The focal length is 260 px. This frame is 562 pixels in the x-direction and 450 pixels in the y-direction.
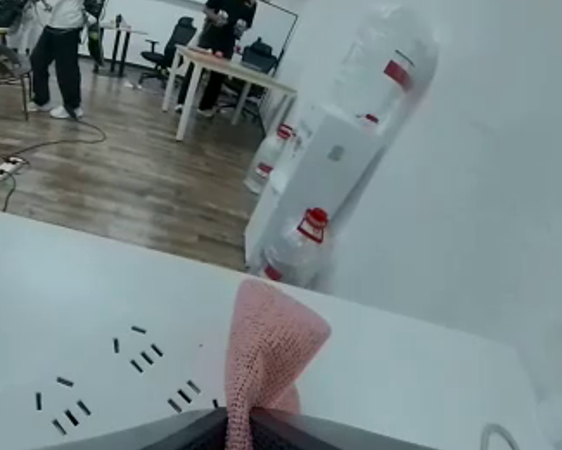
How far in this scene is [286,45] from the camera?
3.994 meters

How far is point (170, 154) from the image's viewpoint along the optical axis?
2.112 meters

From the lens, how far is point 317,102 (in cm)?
111.6

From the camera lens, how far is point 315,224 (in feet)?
3.512

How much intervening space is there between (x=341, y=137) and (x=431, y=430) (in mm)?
1046

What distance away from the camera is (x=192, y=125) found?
2.909 metres

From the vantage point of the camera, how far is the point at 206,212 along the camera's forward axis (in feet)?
5.525

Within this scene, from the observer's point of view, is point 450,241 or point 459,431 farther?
point 450,241

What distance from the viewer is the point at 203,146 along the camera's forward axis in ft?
8.310

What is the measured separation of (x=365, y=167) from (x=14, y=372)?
1.229m

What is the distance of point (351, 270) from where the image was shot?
1.057m

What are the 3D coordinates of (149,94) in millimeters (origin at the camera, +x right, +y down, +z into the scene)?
(-1758, -1894, 3298)

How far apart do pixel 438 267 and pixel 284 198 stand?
69.5 cm

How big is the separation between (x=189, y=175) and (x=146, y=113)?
1380 millimetres

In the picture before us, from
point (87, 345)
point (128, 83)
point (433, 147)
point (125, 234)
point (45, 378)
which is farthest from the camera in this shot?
point (128, 83)

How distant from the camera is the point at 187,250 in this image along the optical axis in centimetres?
133.5

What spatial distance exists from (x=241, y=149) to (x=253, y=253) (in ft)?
5.983

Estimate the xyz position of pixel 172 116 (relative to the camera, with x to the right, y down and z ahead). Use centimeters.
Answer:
(-123.7, -131.2, 288.8)

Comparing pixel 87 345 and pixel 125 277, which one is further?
pixel 125 277

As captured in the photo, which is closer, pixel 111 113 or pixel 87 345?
pixel 87 345

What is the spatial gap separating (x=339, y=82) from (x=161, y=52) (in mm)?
4300

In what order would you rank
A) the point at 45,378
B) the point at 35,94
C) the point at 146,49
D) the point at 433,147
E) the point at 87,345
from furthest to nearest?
the point at 146,49 → the point at 35,94 → the point at 433,147 → the point at 87,345 → the point at 45,378

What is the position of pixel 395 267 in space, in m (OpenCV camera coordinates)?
(0.389, 0.133, 0.856)
